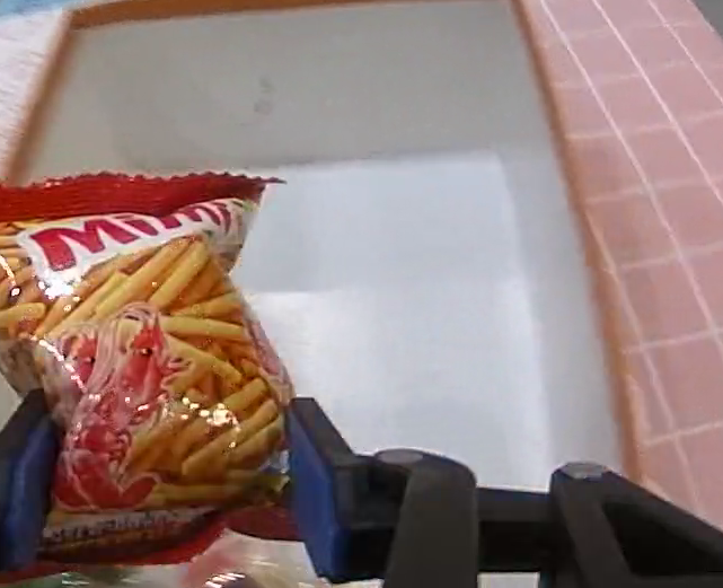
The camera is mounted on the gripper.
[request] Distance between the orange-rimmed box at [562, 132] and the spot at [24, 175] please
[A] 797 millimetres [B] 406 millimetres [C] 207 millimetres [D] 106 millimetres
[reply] [C] 207 millimetres
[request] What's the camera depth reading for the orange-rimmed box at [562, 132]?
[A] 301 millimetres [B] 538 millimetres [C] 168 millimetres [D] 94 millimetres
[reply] [A] 301 millimetres
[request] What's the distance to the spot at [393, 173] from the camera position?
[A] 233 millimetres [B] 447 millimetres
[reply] [B] 447 millimetres
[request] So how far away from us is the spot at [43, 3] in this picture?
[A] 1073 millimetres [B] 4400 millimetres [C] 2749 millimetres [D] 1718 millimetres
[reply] [A] 1073 millimetres
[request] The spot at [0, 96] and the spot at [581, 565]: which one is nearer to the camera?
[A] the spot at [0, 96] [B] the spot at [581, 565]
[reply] [B] the spot at [581, 565]
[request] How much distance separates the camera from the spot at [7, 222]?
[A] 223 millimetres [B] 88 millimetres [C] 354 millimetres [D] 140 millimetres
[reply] [D] 140 millimetres
